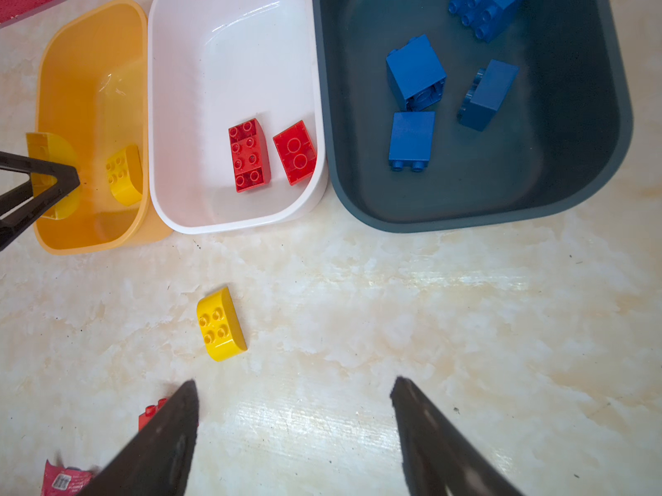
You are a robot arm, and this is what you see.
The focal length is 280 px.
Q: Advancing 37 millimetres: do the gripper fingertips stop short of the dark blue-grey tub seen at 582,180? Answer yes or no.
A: Yes
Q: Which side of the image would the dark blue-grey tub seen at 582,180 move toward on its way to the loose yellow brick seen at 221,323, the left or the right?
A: Left
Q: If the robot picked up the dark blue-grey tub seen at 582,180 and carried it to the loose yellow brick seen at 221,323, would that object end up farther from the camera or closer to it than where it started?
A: Farther
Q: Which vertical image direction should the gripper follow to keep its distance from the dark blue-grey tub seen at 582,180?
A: Down
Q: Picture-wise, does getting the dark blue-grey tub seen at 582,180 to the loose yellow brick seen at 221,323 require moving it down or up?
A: Down
